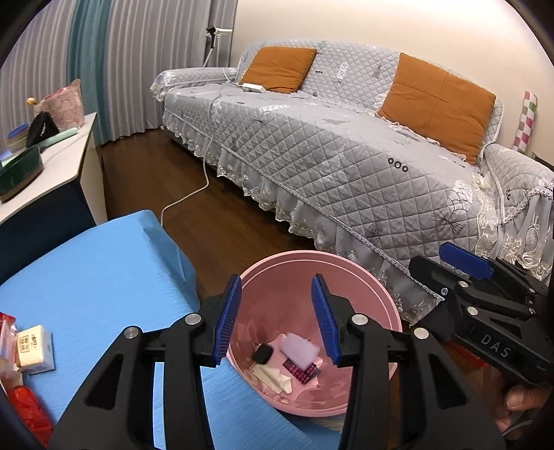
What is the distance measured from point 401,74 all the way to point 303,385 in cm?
119.9

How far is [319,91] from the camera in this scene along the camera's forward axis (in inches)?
42.42

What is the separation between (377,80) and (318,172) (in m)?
0.80

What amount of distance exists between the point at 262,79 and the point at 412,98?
923 millimetres

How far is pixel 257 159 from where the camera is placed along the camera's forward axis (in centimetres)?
69.5

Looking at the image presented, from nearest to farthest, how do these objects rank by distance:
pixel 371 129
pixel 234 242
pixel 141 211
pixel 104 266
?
pixel 104 266
pixel 141 211
pixel 371 129
pixel 234 242

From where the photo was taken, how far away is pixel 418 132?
0.69 metres

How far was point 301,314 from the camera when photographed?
41.9 centimetres

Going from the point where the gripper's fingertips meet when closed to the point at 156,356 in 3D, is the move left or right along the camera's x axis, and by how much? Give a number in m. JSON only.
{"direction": "left", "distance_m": 0.046}

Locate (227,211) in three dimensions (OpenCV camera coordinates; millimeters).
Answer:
(-204, -57, 856)

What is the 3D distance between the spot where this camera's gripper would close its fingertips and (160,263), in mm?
191

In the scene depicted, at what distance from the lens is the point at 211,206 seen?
87.5 centimetres

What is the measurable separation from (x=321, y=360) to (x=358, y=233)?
0.33 metres

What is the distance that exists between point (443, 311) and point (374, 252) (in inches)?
10.67

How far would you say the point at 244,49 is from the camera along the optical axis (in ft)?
5.05

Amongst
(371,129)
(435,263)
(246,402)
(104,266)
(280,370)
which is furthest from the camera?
(371,129)

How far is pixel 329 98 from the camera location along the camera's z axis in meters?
1.05

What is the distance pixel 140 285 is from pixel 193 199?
73.5 cm

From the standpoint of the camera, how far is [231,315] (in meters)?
0.09

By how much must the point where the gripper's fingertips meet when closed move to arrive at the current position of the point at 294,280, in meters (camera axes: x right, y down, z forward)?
(0.030, 0.061, 0.229)

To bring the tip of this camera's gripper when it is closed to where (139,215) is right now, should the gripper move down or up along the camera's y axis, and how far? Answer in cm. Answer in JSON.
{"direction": "up", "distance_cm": 5.2}

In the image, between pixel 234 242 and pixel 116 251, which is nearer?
pixel 116 251

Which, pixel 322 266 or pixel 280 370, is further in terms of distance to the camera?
pixel 280 370

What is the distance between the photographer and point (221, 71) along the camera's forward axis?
138.8 cm

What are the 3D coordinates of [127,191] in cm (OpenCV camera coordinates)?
(-78.4, -17.7, 90.3)

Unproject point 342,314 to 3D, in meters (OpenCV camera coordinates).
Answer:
(0.028, 0.038, 0.083)

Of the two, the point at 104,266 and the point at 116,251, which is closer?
the point at 104,266
